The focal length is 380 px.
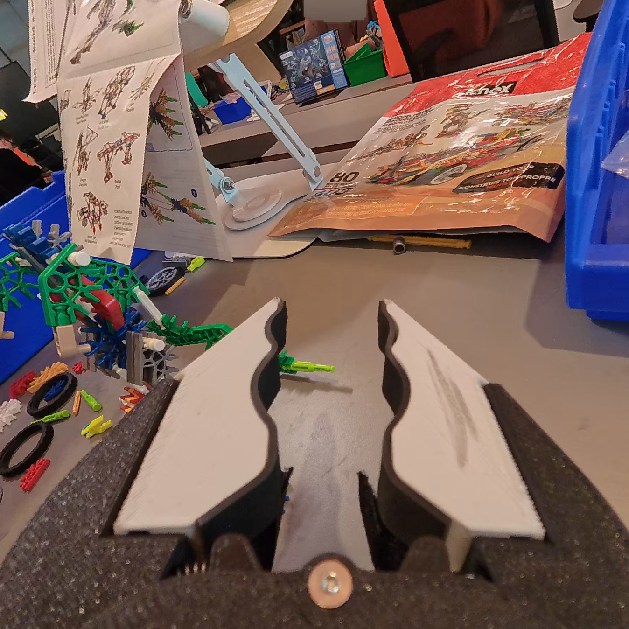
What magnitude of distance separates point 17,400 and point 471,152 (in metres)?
0.468

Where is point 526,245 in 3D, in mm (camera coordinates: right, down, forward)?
(138, -43, 240)

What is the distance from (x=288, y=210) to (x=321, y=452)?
0.944 ft

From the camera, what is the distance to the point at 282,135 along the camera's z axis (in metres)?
0.363

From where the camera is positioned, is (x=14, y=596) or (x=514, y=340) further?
(x=514, y=340)

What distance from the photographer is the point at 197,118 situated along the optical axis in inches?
106.26

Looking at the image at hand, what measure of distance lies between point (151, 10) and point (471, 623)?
377 millimetres

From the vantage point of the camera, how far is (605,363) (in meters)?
0.165

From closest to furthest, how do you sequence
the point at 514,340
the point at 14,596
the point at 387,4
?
the point at 14,596, the point at 514,340, the point at 387,4

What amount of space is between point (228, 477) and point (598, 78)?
221mm

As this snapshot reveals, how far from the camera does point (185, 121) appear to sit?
28.4 cm

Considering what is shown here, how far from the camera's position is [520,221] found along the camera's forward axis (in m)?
0.225

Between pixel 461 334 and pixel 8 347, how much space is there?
438mm

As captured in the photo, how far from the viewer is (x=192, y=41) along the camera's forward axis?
0.274m

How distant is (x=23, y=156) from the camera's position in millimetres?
3853

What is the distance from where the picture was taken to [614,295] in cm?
14.8

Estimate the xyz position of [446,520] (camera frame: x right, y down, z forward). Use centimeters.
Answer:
(2.3, 3.5, 6.0)

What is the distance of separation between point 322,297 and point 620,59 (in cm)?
21.8

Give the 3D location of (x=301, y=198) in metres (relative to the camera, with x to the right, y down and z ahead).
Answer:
(-0.012, -0.124, 0.422)

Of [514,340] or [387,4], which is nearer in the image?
[514,340]

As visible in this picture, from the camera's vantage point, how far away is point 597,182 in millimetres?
169

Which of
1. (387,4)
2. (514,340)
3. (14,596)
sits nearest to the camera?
(14,596)
